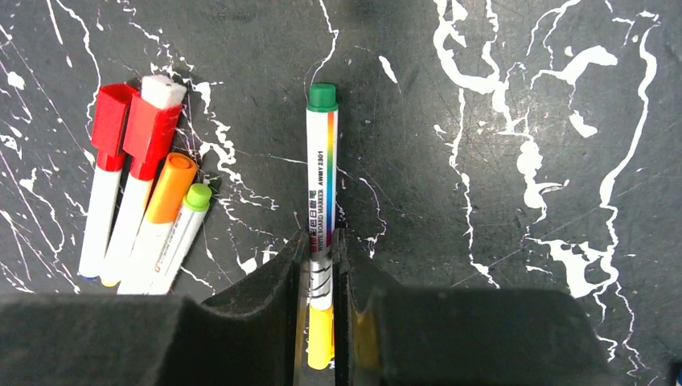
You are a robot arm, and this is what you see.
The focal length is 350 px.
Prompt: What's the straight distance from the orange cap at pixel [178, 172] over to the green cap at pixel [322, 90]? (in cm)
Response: 7

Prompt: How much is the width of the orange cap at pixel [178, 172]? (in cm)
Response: 1

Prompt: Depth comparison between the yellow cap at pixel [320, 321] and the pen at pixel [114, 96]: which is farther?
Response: yellow cap

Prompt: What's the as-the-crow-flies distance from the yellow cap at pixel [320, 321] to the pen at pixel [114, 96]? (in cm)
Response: 13

